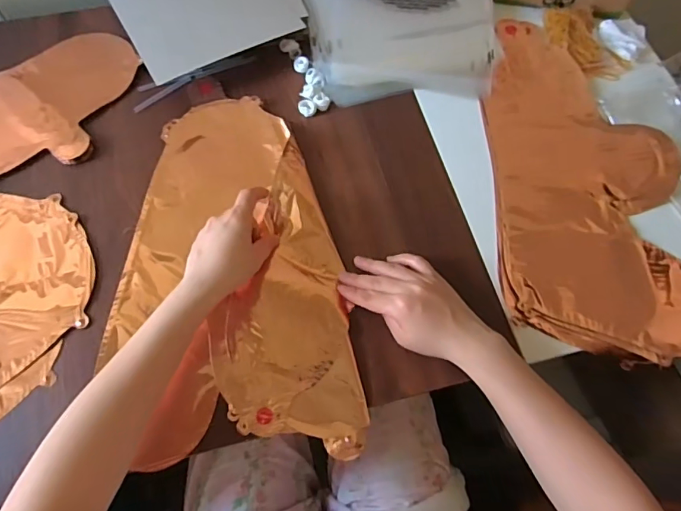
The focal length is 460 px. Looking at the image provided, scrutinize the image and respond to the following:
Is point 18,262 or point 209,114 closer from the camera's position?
point 18,262

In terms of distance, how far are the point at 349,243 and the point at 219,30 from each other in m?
0.326

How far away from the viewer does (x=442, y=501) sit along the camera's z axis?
1.819 ft

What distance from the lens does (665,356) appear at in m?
0.486

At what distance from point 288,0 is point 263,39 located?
0.065m

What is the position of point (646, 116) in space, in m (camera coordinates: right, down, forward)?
(0.380, -0.173, 0.594)

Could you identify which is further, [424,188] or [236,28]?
[236,28]

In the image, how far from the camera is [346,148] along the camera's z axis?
548 mm

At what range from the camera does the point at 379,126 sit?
0.565m

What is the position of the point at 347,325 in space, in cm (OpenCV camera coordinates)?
(0.6, 7.0, 46.2)

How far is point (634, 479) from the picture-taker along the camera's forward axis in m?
0.386

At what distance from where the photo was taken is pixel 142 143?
1.750 feet

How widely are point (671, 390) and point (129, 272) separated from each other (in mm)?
755

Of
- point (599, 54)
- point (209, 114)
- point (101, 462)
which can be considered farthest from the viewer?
point (599, 54)

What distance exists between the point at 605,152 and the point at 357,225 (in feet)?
1.037

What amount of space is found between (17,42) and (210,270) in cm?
44.9

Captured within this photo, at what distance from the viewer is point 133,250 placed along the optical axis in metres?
0.482

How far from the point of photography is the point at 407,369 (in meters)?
0.450

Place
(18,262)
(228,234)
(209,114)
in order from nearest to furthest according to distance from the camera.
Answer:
(228,234) → (18,262) → (209,114)

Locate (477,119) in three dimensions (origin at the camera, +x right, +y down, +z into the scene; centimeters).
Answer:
(16.8, -16.6, 57.7)

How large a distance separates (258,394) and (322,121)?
0.323 meters

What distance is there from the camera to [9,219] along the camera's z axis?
484mm
